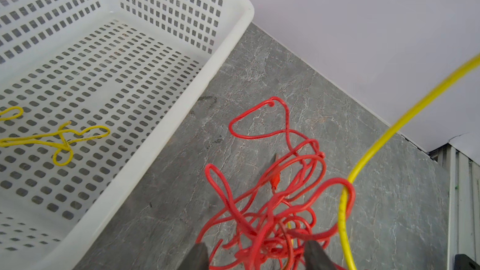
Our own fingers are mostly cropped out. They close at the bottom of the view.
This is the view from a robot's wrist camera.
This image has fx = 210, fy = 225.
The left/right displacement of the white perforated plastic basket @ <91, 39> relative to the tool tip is 0.232 m left.
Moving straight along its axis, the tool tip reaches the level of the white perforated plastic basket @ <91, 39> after 0.272 m.
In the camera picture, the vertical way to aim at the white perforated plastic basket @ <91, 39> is up.
